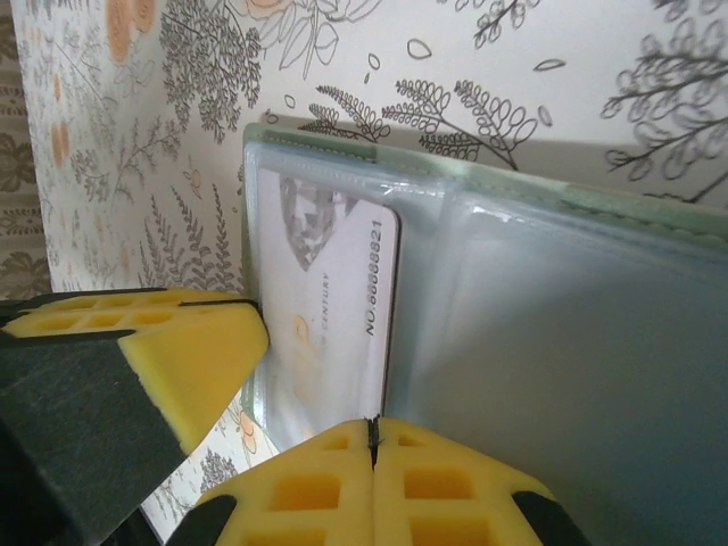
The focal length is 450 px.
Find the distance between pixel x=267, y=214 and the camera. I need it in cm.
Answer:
13.4 centimetres
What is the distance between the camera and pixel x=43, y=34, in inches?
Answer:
14.1 inches
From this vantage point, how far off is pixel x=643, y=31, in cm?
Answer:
6.2 centimetres
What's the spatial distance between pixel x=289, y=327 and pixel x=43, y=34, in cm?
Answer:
39.1 centimetres
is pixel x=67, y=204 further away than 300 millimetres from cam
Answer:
yes
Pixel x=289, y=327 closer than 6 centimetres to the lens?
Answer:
no
